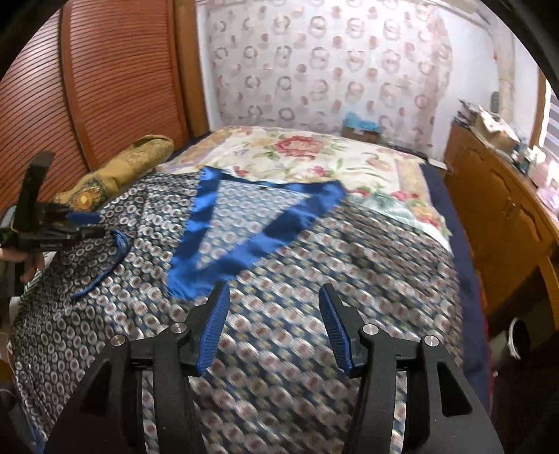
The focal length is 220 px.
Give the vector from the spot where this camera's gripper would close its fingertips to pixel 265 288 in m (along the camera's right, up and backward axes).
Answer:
(-0.009, -0.017, -0.067)

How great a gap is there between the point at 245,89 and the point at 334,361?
2175 mm

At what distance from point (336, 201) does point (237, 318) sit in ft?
0.593

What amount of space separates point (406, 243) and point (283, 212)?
0.513ft

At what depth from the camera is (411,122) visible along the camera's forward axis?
1402 millimetres

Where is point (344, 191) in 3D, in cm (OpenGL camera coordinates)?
(9.4, 5.2, -27.3)

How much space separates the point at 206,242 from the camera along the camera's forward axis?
0.241 metres

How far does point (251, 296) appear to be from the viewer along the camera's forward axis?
0.623 feet

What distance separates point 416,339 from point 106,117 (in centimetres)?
117.9

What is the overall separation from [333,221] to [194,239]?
0.165m

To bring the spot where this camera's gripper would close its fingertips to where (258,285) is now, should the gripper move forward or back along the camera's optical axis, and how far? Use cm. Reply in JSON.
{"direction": "forward", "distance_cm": 6.9}

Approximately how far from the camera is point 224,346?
154 millimetres

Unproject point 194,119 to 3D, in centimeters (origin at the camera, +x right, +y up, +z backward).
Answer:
(-55.3, 78.2, -129.1)

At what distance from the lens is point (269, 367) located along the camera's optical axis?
14.0 cm

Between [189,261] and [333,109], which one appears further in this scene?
[333,109]

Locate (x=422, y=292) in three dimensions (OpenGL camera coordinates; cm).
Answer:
(14.8, -6.1, -17.1)

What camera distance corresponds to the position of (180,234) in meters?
0.251

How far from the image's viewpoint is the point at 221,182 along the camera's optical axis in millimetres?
333

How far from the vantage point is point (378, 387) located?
44 mm

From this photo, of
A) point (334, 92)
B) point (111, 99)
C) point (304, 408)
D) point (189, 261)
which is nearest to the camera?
point (304, 408)

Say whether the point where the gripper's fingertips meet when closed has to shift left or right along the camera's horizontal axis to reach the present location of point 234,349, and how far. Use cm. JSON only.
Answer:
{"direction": "left", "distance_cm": 3.2}

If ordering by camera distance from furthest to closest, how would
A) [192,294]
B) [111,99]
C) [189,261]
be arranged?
[111,99] → [189,261] → [192,294]

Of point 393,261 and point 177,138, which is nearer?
point 393,261

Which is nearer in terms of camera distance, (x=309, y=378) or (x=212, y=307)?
(x=212, y=307)

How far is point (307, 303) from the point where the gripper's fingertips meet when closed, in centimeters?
6.6

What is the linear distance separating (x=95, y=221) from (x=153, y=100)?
3.330 ft

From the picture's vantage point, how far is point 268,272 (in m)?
0.209
